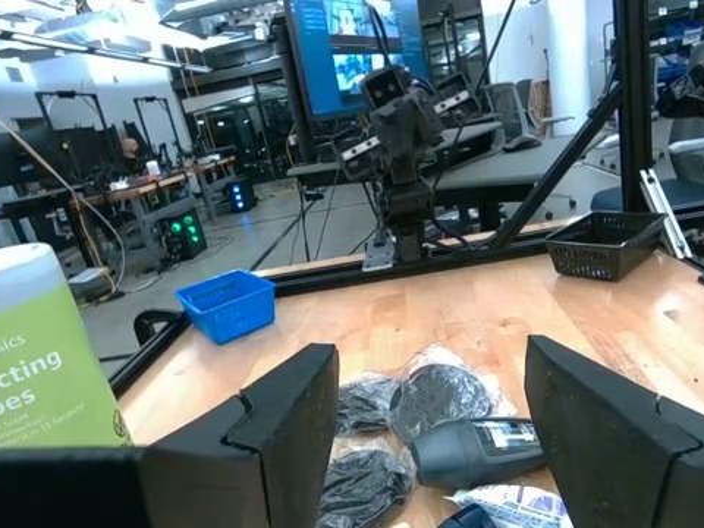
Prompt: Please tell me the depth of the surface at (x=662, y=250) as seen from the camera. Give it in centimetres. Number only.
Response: 65.4

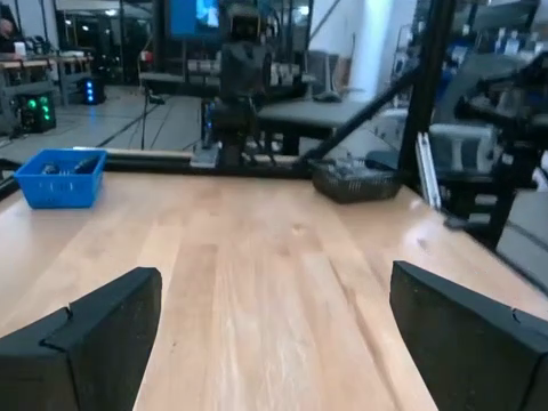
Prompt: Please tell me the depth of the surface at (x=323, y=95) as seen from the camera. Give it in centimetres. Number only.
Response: 148.2

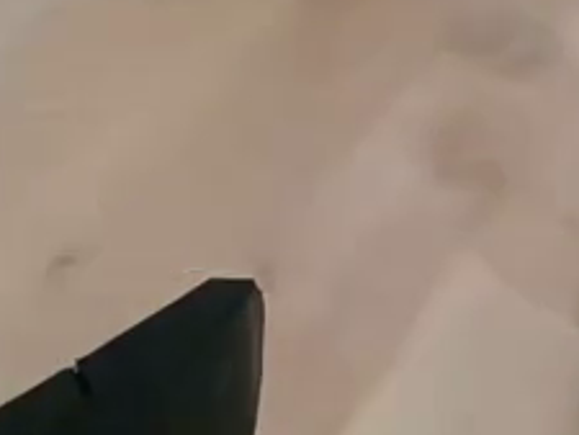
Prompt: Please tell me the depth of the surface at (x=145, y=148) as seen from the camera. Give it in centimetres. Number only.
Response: 24.6

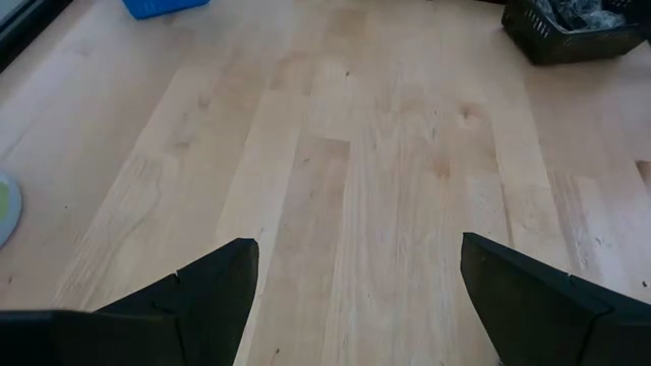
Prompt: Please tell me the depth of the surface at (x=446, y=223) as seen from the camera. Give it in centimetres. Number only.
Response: 27.6

